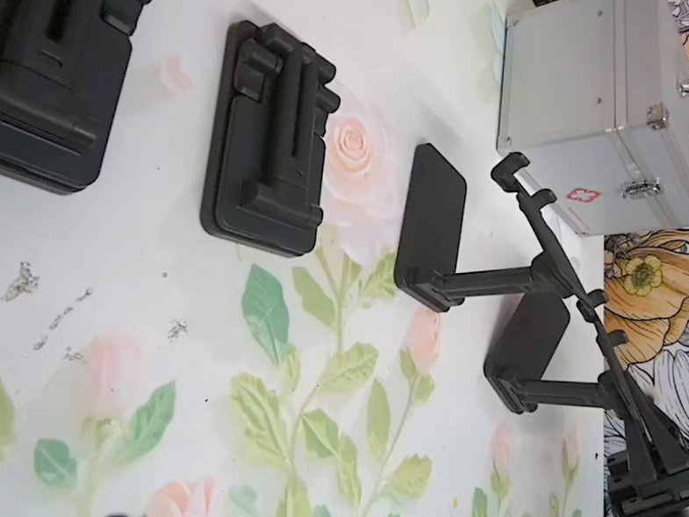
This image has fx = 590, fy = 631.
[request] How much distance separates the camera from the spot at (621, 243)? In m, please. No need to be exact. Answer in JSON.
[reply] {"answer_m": 0.89}
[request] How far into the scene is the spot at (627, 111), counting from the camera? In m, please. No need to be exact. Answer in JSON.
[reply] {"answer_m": 0.50}
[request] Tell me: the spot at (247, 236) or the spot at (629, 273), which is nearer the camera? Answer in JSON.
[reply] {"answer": "spot at (247, 236)"}
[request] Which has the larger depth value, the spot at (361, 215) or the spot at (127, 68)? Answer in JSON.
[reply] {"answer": "spot at (361, 215)"}
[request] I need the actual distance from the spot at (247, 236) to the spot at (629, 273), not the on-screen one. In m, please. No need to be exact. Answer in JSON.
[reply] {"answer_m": 0.74}
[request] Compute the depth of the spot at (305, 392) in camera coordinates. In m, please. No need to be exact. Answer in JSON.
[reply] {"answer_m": 0.36}
